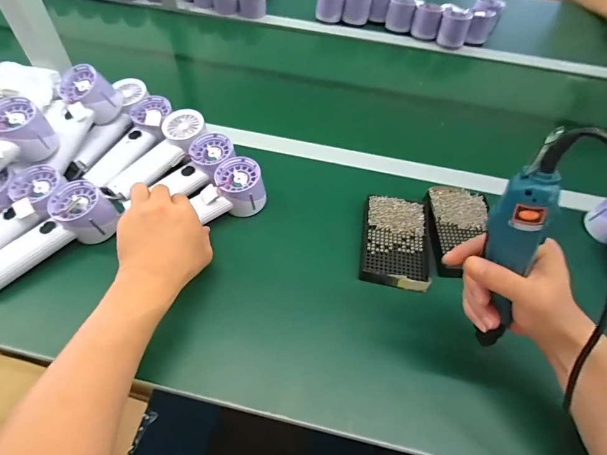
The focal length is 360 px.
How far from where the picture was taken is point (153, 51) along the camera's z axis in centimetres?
101.9

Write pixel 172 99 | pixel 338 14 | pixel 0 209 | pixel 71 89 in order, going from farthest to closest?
pixel 172 99
pixel 338 14
pixel 71 89
pixel 0 209

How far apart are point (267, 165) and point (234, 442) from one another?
41.9cm

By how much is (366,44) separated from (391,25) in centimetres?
7.4

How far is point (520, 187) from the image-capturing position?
0.932 feet

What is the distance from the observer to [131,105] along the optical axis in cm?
58.6

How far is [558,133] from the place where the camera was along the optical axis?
0.845 ft

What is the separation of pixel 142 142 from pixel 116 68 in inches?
22.65

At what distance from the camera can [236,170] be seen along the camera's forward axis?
0.522 metres

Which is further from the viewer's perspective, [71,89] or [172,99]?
[172,99]

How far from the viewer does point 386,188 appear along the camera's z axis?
591 mm

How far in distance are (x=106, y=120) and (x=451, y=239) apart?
21.84 inches

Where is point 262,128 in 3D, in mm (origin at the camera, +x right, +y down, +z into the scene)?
(-123, -298, 1105)

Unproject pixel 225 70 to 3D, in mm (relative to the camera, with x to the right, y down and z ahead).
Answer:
(-223, -448, 1044)

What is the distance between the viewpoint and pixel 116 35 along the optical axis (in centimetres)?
102.8

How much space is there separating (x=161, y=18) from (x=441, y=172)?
0.858 m

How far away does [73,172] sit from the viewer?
1.841 feet

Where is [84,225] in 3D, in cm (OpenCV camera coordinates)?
(-27.7, -0.3, 46.0)

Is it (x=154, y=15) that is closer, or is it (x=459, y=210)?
(x=459, y=210)

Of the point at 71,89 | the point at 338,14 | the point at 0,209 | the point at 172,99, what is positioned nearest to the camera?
the point at 0,209

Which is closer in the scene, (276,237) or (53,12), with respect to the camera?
(276,237)

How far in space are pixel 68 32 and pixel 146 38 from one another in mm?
222

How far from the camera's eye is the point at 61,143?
541 millimetres
